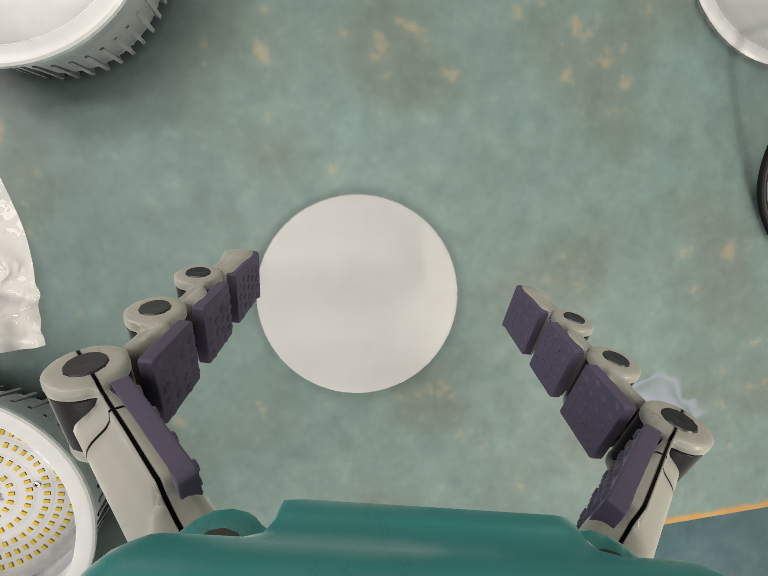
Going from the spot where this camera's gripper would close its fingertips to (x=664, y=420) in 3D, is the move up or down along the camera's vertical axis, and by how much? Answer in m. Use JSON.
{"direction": "down", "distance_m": 0.033}

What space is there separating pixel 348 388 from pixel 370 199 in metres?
0.125

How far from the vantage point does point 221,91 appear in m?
0.199

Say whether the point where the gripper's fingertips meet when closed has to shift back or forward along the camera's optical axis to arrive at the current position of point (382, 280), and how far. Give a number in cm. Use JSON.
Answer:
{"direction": "forward", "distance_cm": 6.0}

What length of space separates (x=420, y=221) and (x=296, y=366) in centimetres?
12.5

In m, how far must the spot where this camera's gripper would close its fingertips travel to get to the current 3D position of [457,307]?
0.091

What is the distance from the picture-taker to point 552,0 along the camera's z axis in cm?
20.9

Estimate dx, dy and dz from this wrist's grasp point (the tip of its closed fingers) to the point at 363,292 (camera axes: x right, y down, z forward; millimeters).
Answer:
(-15, 2, 60)

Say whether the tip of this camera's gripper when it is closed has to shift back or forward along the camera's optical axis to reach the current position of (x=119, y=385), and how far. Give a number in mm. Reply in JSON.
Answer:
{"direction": "back", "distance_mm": 81}

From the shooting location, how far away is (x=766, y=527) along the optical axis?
119.5 centimetres

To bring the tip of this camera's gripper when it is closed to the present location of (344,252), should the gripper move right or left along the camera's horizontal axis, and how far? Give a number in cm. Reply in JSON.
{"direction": "left", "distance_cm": 2.7}

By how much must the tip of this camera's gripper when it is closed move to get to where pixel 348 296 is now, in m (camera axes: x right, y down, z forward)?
(-0.025, 0.005, 0.059)

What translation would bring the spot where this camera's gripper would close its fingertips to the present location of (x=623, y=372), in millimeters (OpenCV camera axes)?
(71, 25, -51)

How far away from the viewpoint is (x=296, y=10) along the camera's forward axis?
0.197 metres

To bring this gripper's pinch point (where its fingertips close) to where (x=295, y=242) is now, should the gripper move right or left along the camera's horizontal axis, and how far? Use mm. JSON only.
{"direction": "left", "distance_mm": 58}

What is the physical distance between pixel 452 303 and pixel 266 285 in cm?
12.2

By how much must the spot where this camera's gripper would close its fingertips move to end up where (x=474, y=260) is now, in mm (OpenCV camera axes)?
(60, -20, 73)

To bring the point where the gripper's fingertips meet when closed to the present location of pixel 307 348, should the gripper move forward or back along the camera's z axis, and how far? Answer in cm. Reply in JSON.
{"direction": "forward", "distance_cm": 6.1}

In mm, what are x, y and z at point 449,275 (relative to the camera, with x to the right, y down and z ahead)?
(44, -8, 214)

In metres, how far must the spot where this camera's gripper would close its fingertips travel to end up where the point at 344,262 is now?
0.066
